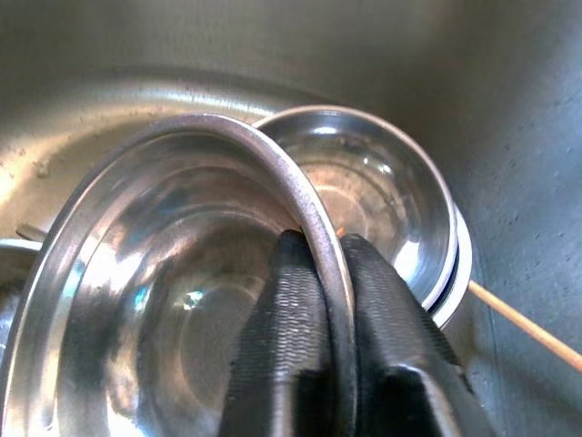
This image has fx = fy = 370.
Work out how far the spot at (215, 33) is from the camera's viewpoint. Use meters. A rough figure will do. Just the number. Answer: 0.33
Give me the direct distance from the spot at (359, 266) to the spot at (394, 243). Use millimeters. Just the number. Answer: 193
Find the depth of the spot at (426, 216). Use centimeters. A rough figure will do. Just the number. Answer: 25
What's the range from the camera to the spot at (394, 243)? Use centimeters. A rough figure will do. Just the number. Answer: 26
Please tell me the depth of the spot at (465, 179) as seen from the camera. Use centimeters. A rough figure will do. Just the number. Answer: 28
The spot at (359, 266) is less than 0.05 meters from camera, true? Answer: no
